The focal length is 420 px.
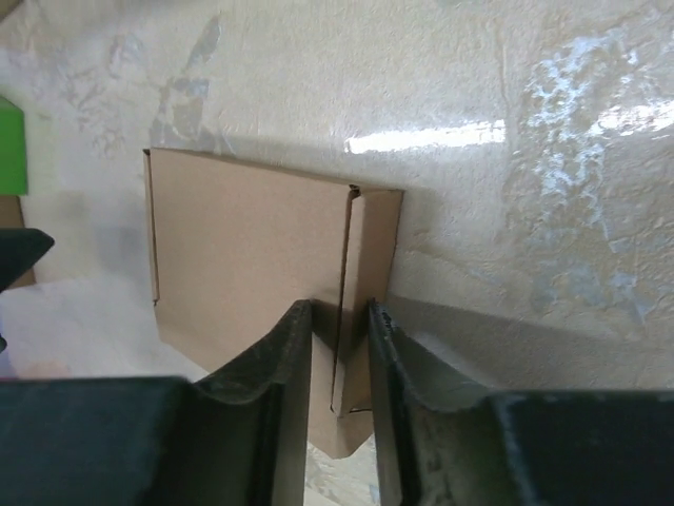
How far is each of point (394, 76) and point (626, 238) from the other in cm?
8.7

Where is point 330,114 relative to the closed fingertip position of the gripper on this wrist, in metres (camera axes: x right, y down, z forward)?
(-0.005, -0.074, 0.012)

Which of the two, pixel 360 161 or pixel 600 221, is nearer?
pixel 600 221

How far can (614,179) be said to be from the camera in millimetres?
107

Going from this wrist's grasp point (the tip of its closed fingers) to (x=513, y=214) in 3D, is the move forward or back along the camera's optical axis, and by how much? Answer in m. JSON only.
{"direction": "back", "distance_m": 0.025}

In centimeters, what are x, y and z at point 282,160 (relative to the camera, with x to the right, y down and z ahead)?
(-2.7, -4.3, 18.2)

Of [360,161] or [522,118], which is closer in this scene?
[522,118]

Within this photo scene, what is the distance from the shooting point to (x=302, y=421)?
9.7cm

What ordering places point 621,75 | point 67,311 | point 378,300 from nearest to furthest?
point 621,75 → point 378,300 → point 67,311

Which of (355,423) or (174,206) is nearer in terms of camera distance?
(355,423)

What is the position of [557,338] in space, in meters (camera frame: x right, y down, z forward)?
(0.063, 0.024, 0.122)

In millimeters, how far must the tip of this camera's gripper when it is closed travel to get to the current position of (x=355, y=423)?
45

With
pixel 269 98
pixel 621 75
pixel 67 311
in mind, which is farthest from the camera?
pixel 67 311

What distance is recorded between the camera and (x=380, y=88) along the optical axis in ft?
0.476

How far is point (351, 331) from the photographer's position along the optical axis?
138mm

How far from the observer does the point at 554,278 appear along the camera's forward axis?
4.73 inches

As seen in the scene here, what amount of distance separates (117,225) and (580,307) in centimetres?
29.7

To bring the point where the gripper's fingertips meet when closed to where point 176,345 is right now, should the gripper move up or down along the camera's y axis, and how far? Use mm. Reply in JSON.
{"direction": "down", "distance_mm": 28}

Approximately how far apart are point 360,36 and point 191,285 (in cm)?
13.1

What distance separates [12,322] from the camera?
550mm

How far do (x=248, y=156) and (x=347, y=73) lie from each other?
0.066 metres

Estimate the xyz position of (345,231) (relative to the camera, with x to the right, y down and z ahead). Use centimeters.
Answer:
(0.0, -0.9, 13.0)

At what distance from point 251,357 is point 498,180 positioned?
0.088 meters

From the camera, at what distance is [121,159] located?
0.905 feet

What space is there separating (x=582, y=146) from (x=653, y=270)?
1.45 inches

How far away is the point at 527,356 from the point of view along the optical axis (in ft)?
0.423

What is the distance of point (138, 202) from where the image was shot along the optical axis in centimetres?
27.1
